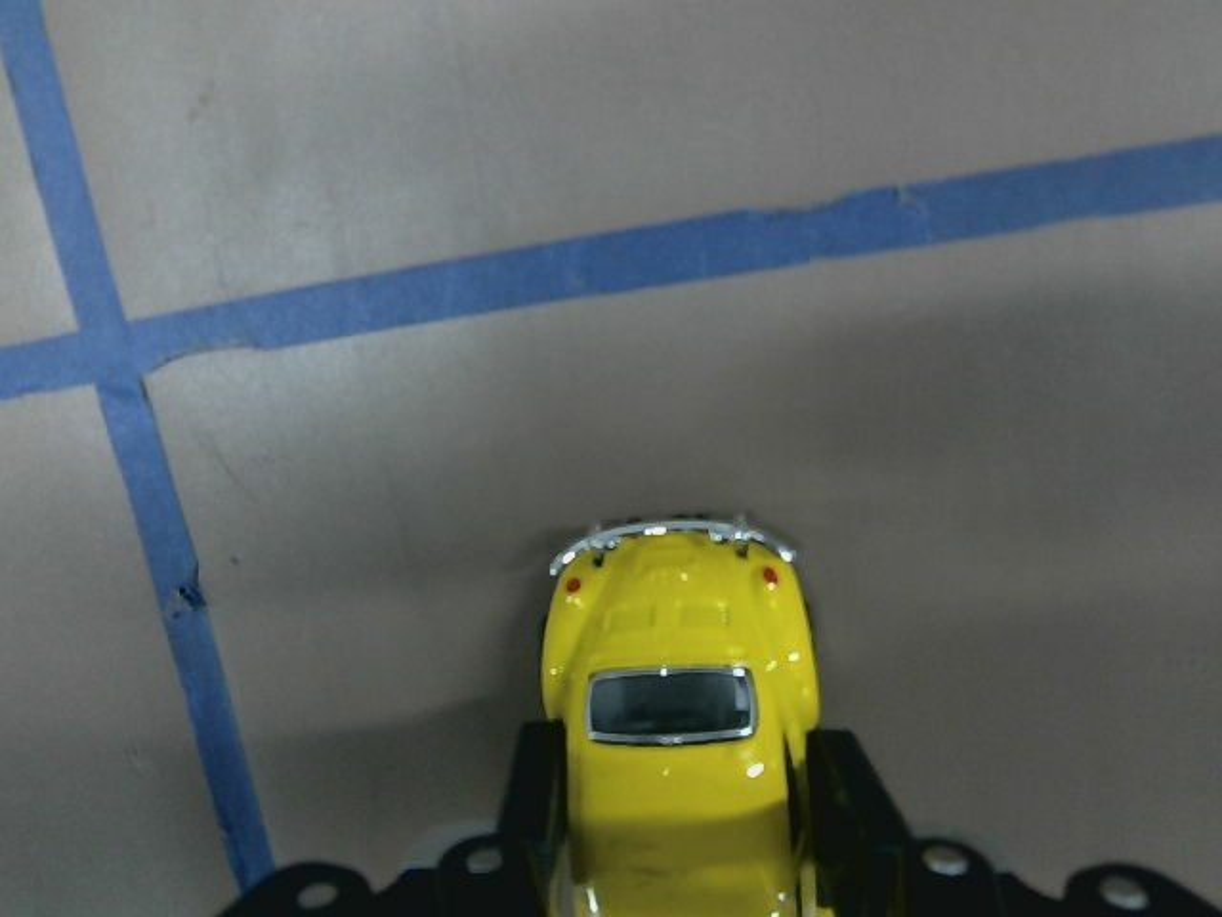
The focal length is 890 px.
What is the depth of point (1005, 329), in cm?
14.4
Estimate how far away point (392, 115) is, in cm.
15.1
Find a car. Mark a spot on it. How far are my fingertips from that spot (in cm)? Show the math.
Where the fingertips would meet: pixel (684, 779), depth ≈ 16.0 cm
Car: pixel (680, 682), depth ≈ 13.1 cm
Ahead = object depth − fingertip depth = 13.1 − 16.0 = -2.9 cm
Right of the fingertips ≈ -0.3 cm
Down from the fingertips ≈ -2.5 cm
Total distance = √(ahead² + right² + down²) = √((-2.9)² + (-0.3)² + (-2.5)²) = 3.8 cm
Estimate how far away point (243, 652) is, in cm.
17.8
